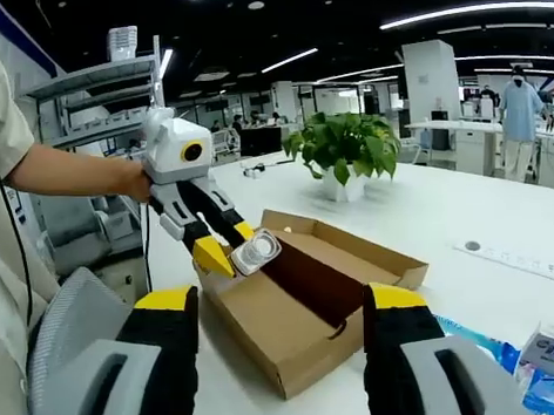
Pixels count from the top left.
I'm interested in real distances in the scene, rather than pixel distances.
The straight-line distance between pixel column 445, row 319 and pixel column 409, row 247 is 25.1 centimeters.
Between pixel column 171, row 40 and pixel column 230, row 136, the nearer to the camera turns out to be pixel column 171, row 40.
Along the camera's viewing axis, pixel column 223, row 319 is 35.8 centimeters out.
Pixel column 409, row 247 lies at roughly 48.3 centimeters from the camera.
